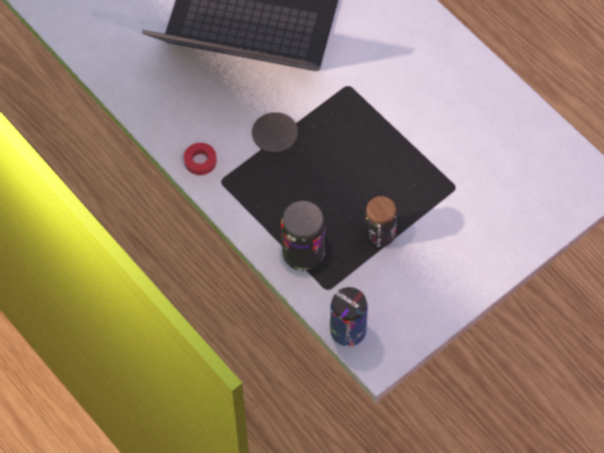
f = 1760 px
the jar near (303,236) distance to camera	3.26 meters
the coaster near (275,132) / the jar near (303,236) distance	0.34 meters
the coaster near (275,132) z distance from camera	3.53 meters
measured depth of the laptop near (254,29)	3.63 meters
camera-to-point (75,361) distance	3.69 meters
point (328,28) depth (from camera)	3.63 meters
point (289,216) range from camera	3.28 meters
